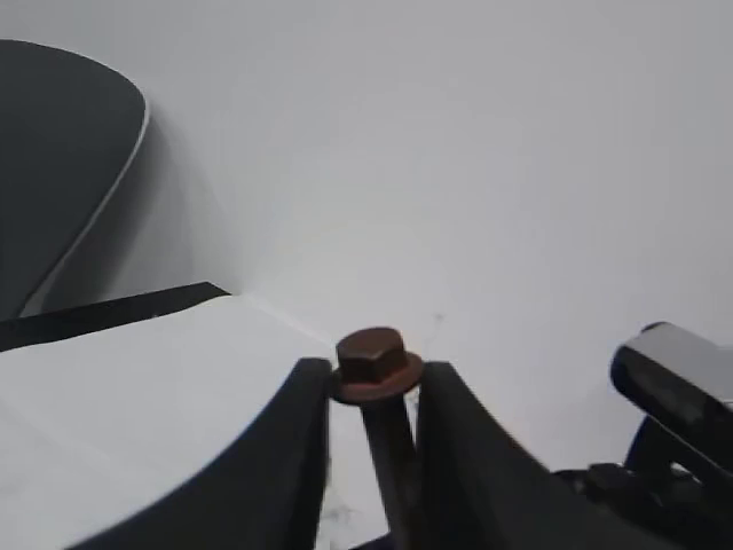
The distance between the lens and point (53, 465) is four hundred thirty-one millimetres.
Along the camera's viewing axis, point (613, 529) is sixty-three millimetres out.
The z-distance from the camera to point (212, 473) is seventy-five millimetres.
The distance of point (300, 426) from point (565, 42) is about six hundred thirty-three millimetres.
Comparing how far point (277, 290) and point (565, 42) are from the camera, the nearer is point (565, 42).
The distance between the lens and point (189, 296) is seven hundred ninety millimetres.
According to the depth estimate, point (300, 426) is eighty-seven millimetres from the camera.
